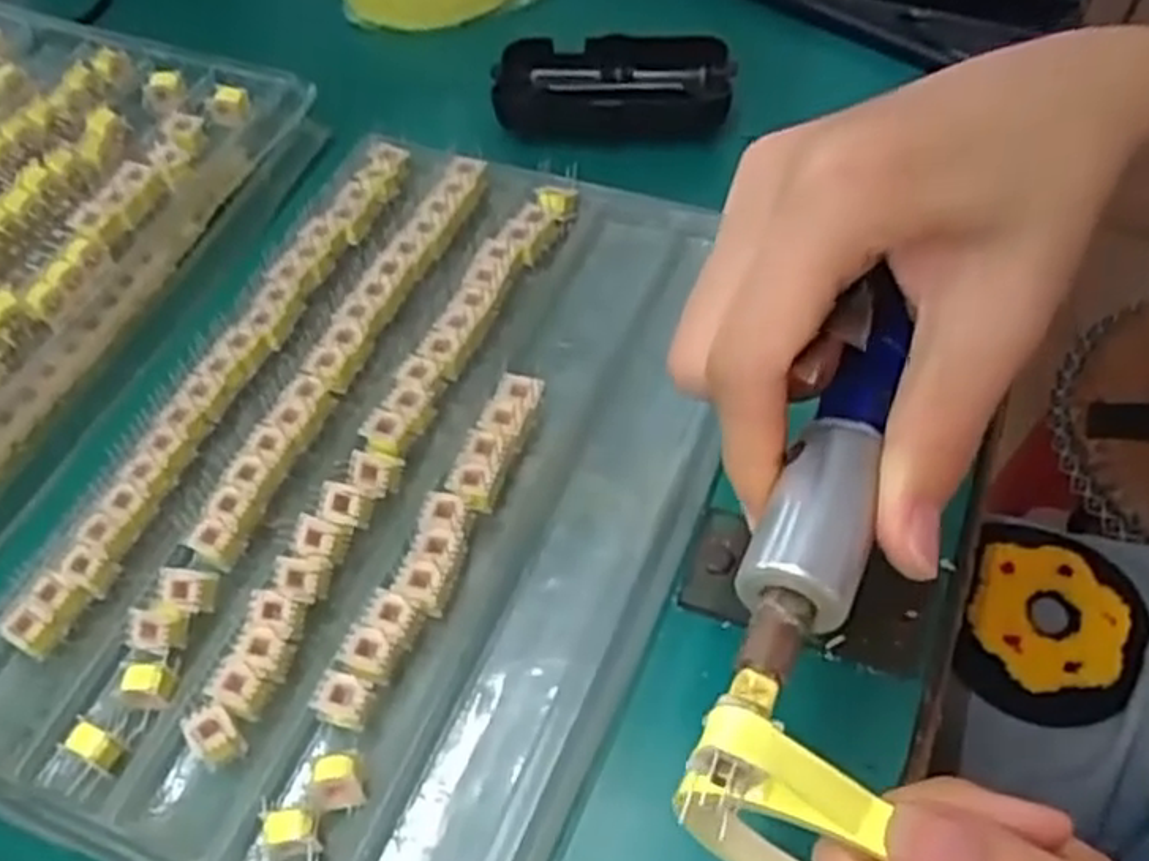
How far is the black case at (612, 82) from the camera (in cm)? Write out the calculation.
Endpoints: (490, 90), (733, 88)
Actual size ≈ 11.7 cm
Apparent size = √((733 − 490)² + (90 − 88)²) = 243 px
Focal length ≈ 1030 px
Depth = focal length × actual size ÷ apparent size = 1030 × 11.7 ÷ 243 = 49.6 cm
